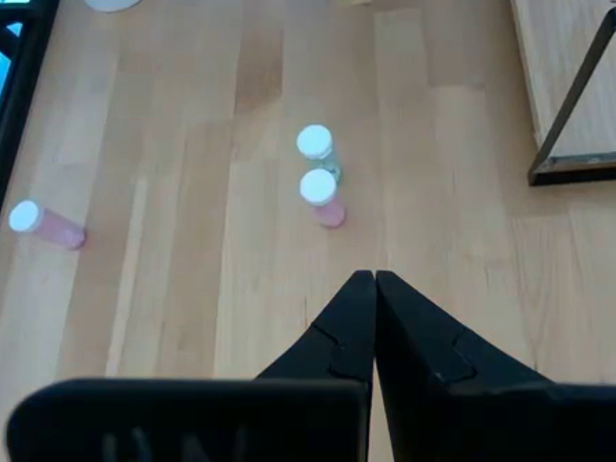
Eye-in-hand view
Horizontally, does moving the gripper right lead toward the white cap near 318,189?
nope
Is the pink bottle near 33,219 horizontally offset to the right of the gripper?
nope
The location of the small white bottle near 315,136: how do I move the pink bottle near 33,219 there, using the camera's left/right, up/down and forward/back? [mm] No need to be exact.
228 mm to the right, then 63 mm up, then 20 mm back
